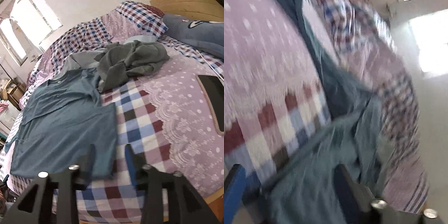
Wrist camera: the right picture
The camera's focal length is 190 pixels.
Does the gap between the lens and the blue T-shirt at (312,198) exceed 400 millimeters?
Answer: No.
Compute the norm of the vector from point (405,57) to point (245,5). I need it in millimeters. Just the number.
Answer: 1408
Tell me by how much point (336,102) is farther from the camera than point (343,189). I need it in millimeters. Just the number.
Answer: 284
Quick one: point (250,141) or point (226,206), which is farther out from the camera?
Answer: point (250,141)
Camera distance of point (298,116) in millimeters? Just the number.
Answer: 234
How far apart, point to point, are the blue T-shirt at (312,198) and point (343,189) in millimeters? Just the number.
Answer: 144
